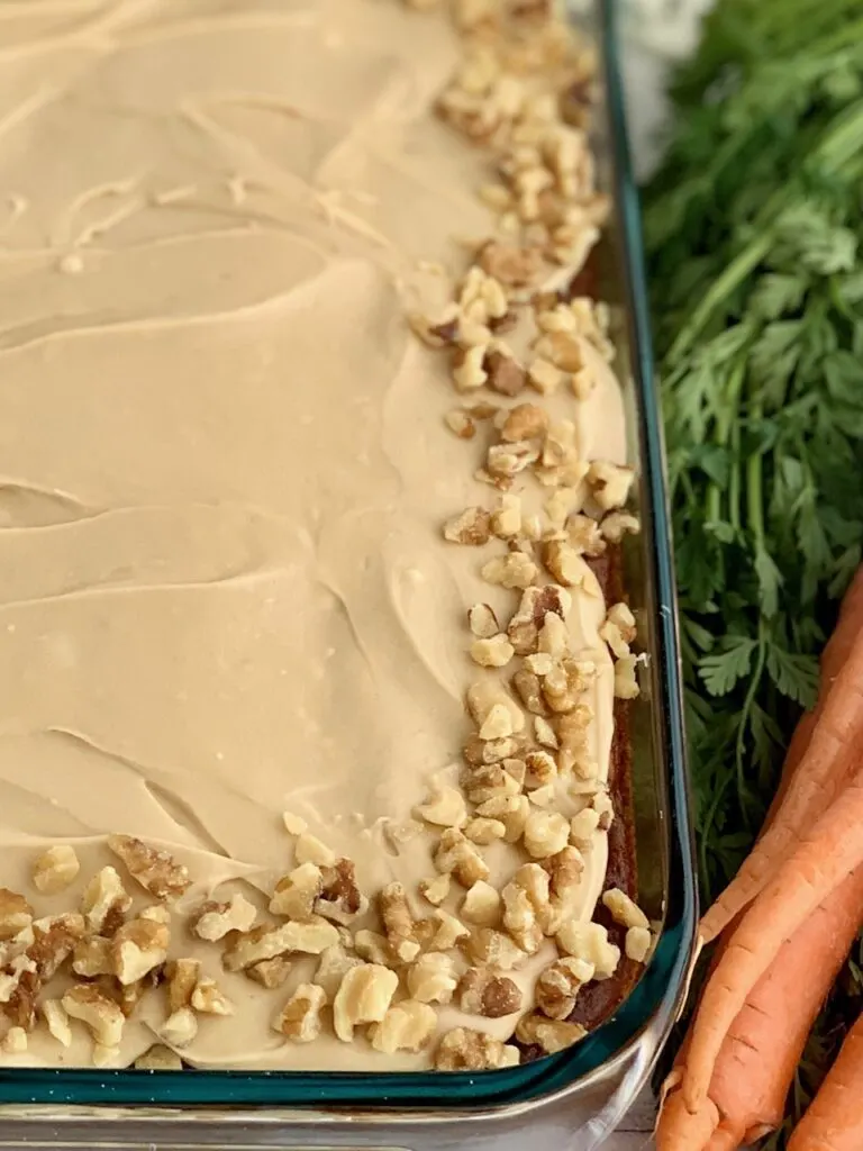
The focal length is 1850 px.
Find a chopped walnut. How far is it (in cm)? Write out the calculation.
Location: (279, 943)
Edges: (223, 957), (336, 930)
Size in pixels = sqrt((336 - 223)**2 + (957 - 930)**2) = 116 px
Real size ~ 2.1 cm
Distance = focal length * real size / size in pixels = 1850 * 2.1 / 116 = 33.5 cm
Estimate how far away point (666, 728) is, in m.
0.365
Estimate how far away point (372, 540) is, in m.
0.381
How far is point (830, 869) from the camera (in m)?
0.358
